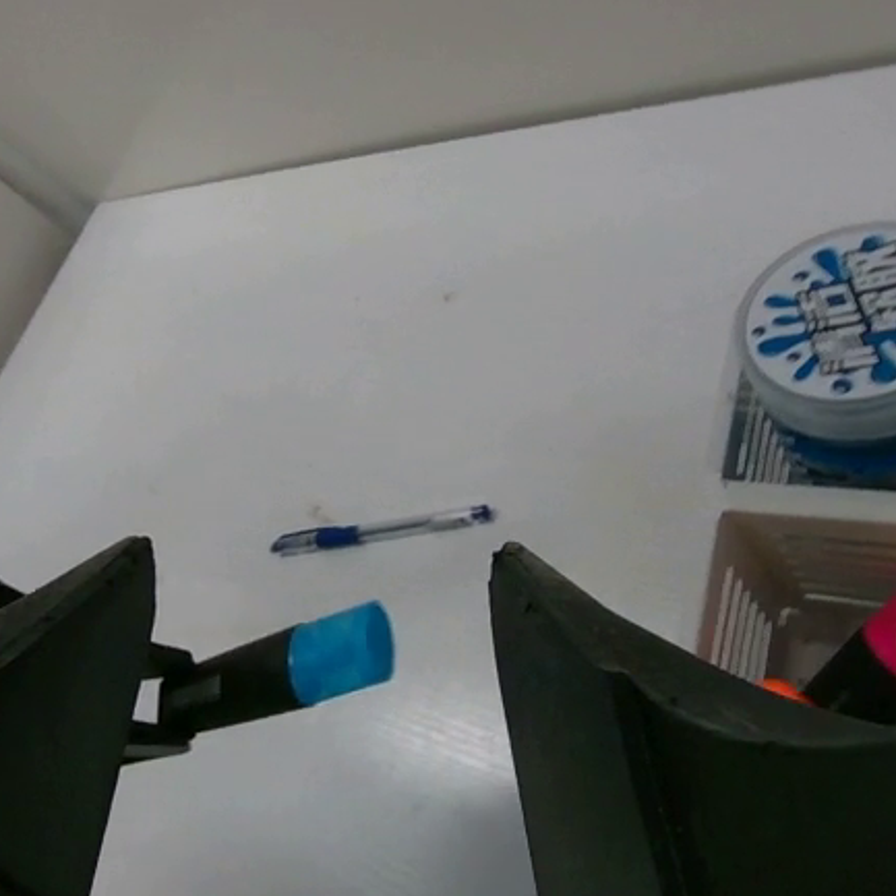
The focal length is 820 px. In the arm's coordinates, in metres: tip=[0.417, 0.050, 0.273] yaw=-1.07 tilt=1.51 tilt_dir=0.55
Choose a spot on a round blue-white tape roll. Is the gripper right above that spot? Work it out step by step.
Round blue-white tape roll: at (865, 336)
Where the gripper would land: (693, 814)
Gap right in the picture ≈ 0.107 m
Gap up in the picture ≈ 0.089 m
Picture right, in the arm's axes = (cos(yaw), sin(yaw)) = (cos(-1.07), sin(-1.07)) = (0.480, -0.877)
Picture up, in the arm's axes = (-sin(yaw), cos(yaw)) = (0.877, 0.480)
Move = gap right · picture right + gap up · picture up = 0.107 · (0.480, -0.877) + 0.089 · (0.877, 0.480) = (0.129, -0.051) m
Target = tip + move = (0.417, 0.050) + (0.129, -0.051) = (0.546, -0.001) m
Distance to move = √(0.129² + (-0.051)²) = 0.139 m
Lined up (within 0.02 m)? 0.139 ≥ 0.02, so no
